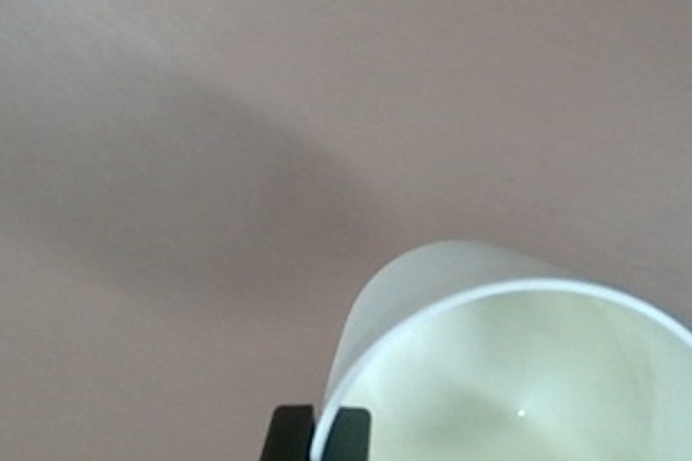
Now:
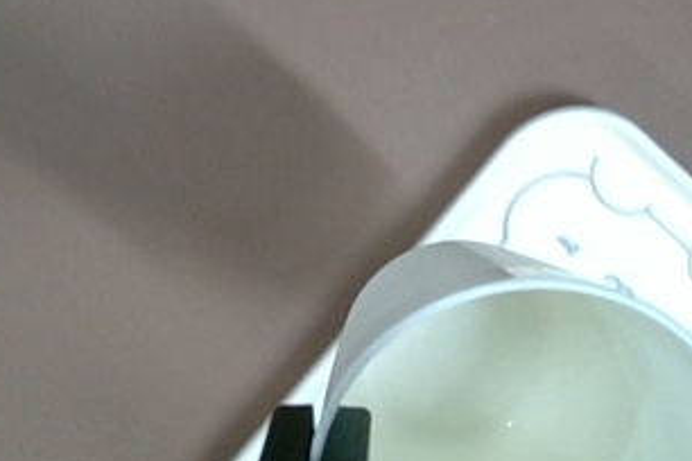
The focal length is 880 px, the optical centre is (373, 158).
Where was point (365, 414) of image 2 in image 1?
on the gripper
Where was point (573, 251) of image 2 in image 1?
out of view
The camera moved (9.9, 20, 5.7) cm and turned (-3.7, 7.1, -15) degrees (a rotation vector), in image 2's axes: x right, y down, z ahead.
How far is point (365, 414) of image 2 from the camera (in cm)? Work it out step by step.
In image 1: it moves with the camera, so can't triangulate
Estimated depth: about 15.9 cm
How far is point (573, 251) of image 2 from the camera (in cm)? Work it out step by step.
In image 1: out of view, so can't triangulate
Estimated depth: about 30.4 cm
